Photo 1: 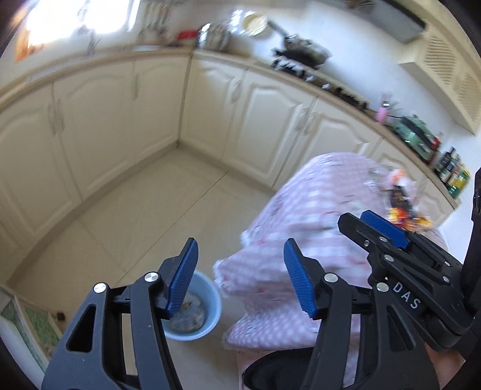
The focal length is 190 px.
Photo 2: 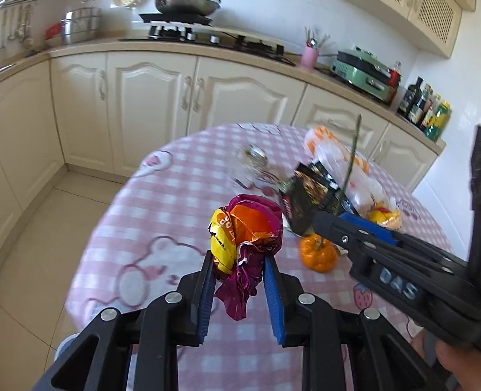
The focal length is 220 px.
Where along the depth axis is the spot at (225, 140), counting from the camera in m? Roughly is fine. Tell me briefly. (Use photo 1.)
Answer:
The spot at (225, 140) sits about 1.20 metres away.
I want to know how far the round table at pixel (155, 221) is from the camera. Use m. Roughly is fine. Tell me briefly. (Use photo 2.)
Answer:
Roughly 0.18 metres from the viewpoint.
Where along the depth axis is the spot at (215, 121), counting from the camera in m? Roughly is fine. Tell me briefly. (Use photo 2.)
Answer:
Looks like 0.85 metres.
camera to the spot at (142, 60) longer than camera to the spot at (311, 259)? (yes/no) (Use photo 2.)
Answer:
Yes
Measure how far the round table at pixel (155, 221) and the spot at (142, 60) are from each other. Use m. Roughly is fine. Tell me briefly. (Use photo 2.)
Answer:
My estimate is 0.80 metres.
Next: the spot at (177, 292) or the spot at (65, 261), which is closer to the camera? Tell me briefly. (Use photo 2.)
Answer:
The spot at (177, 292) is in front.
